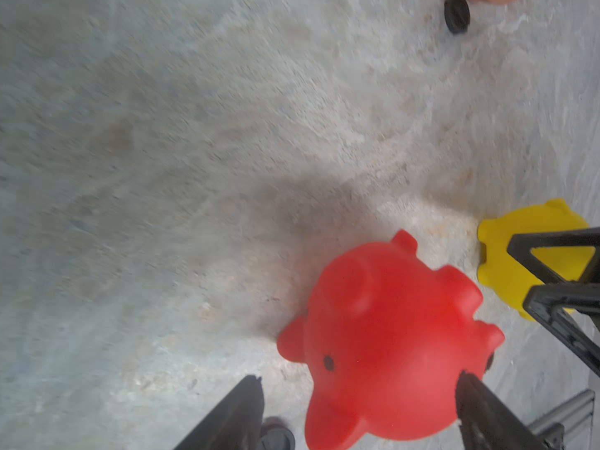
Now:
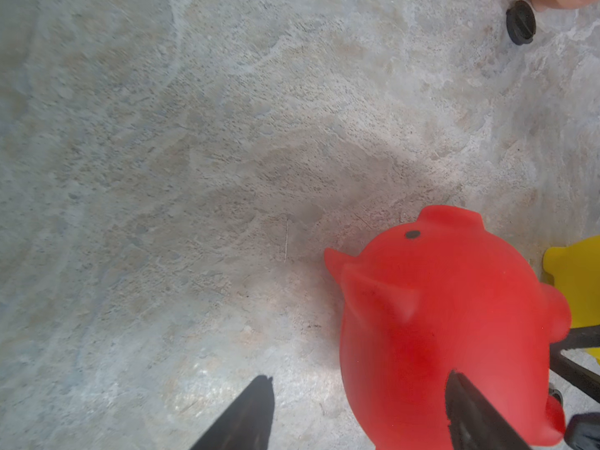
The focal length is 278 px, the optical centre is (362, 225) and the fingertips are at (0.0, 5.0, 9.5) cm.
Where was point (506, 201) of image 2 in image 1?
[446, 179]
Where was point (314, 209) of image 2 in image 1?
[267, 189]
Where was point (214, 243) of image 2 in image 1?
[166, 224]
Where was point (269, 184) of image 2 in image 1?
[220, 164]
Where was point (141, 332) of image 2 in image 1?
[93, 315]
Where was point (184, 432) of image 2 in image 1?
[146, 407]
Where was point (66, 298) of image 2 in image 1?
[3, 285]
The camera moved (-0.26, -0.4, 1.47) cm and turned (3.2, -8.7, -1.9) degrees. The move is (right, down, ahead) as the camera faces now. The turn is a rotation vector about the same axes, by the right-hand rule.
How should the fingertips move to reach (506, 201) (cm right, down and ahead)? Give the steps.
In image 1: (446, 179)
Lens distortion: small
With the camera's turn undone = (446, 179) rotated by (-3.2, 8.7, 1.9) degrees = (495, 196)
Shift in x = 495 - 506 = -11 px
Pixels from centre = 495 - 362 = 133 px
Depth = (focal length · move right - pixels from centre · move ahead) / shift = (278 · (-0.26) - 133 · 1.47) / (-11) = (-72.28 - 195.51) / (-11) = -267.79 / (-11) = 24.3 cm
Right of the camera = (x - centre x) · depth / focal length = (506 - 362) · 24.3 / 278 = 12.6 cm
Down from the camera = (y - centre y) · depth / focal length = (201 - 225) · 24.3 / 278 = -2.1 cm
Offset = (right, down, depth) - fingertips = (12.6, -2.1, 24.3) - (0.0, 5.0, 9.5) = (12.6, -7.1, 14.8) cm
Between the fingers? no
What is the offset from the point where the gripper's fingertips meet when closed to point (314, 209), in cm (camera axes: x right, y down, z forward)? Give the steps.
In image 1: (267, 189)
Lens distortion: small
With the camera's turn undone = (267, 189) rotated by (-3.2, 8.7, 1.9) degrees = (313, 203)
Shift in y = 203 - 209 = -6 px, too small to triangulate
Estimated depth ≈ 17.0 cm
Right of the camera = (x - centre x) · depth / focal length = (314 - 362) · 17.0 / 278 = -2.9 cm
Down from the camera = (y - centre y) · depth / focal length = (209 - 225) · 17.0 / 278 = -1.0 cm
Offset = (right, down, depth) - fingertips = (-2.9, -1.0, 17.0) - (0.0, 5.0, 9.5) = (-2.9, -6.0, 7.5) cm
Between the fingers? no
